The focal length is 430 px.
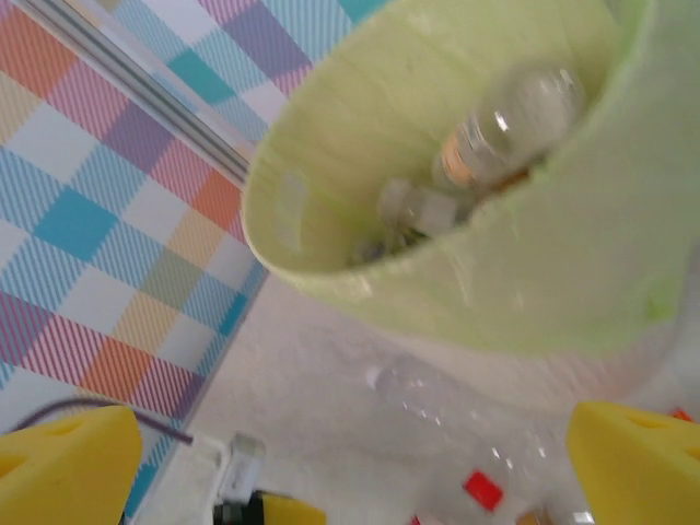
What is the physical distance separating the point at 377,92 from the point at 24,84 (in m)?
0.540

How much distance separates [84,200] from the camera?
0.662 meters

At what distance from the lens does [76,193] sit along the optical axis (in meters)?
0.653

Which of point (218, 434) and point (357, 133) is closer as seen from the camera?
point (357, 133)

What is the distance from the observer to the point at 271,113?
638 millimetres

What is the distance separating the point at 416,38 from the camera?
34.9 cm

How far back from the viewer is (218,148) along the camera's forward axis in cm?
78.6

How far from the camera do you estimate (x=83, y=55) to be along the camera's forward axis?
644mm

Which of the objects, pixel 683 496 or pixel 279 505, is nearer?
pixel 683 496

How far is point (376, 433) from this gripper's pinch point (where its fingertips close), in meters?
0.429

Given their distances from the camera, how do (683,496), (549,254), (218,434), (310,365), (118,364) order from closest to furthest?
(683,496), (549,254), (310,365), (218,434), (118,364)

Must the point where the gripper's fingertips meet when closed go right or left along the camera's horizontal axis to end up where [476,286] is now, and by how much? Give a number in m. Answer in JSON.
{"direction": "right", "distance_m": 0.053}

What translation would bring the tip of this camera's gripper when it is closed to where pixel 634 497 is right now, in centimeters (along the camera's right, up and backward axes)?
(4.8, -0.5, 2.0)

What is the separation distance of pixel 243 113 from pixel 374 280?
22.33 inches

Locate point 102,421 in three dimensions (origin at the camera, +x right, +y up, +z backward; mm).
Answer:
(-46, -30, -81)

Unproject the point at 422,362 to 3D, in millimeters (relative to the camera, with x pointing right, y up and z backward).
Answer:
(91, -115, -502)

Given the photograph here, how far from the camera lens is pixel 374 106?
0.382 m

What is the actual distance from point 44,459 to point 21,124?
0.710 m

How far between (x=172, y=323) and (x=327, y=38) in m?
0.553

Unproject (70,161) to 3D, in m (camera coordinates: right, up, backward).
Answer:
(-0.416, 0.156, -0.646)

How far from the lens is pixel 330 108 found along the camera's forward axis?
369 millimetres

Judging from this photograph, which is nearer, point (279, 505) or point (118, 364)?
point (279, 505)

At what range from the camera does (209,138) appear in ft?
2.530

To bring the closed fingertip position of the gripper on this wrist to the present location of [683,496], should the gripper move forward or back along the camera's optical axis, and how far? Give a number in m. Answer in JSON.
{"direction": "back", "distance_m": 0.030}

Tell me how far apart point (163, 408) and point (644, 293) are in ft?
2.558

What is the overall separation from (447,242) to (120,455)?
0.129 meters

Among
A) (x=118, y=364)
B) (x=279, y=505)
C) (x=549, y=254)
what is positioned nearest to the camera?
(x=549, y=254)
